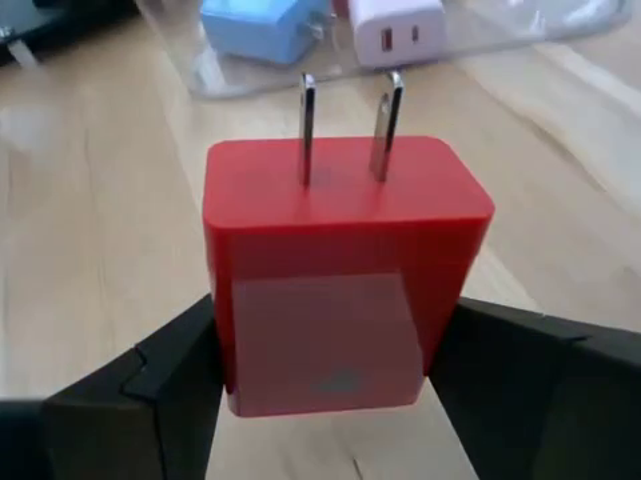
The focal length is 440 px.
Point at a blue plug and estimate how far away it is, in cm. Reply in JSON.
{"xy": [257, 28], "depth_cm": 22.0}
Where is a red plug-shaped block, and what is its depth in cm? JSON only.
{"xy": [343, 246], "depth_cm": 6.9}
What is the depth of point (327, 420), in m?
0.135
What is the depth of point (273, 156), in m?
0.078
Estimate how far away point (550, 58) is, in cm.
20.1
